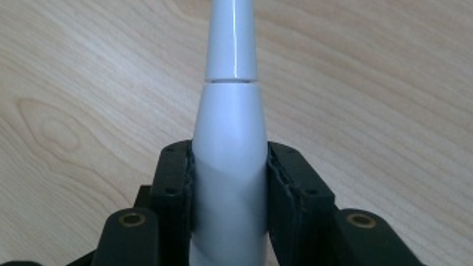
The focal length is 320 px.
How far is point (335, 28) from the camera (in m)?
0.17
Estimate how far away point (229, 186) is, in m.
0.09
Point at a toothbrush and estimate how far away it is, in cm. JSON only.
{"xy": [228, 248], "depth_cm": 8.9}
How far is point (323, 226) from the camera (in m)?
0.07
